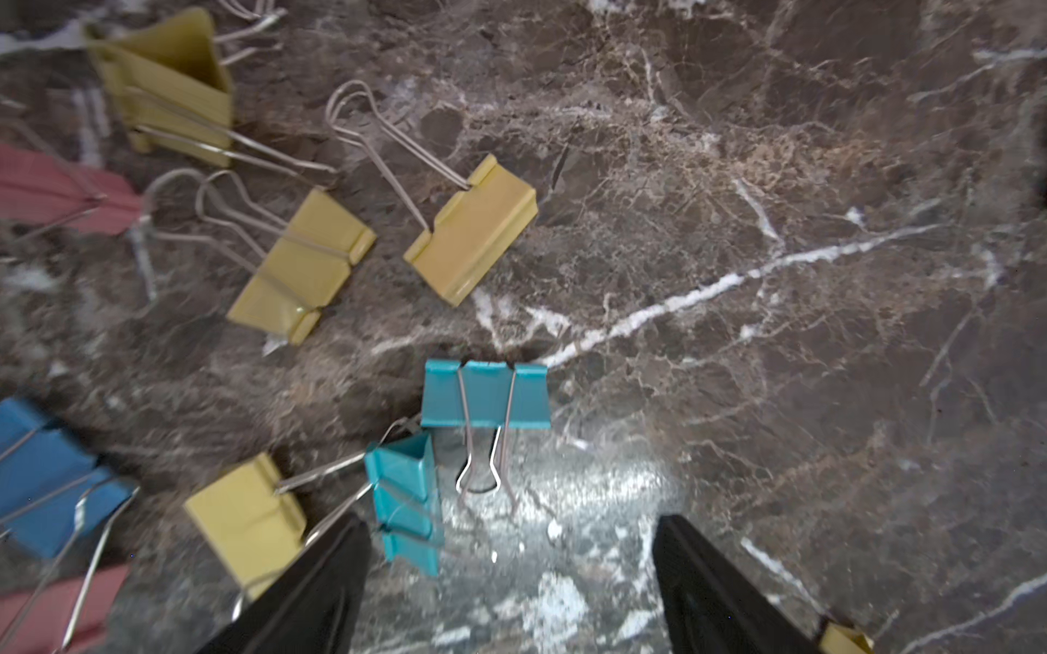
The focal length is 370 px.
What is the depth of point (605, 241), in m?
0.159
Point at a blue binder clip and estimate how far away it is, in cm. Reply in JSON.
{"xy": [474, 393], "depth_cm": 14.7}
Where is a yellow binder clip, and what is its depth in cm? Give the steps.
Location: (488, 212)
Edges: (327, 104), (501, 254)
Apparent size = √((501 − 327)² + (254 − 104)²) = 230 px
Actual size ≈ 8.4 cm
Depth = focal length × actual size ÷ apparent size = 370 × 8.4 ÷ 230 = 13.5 cm
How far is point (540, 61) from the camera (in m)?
0.146
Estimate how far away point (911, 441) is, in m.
0.196
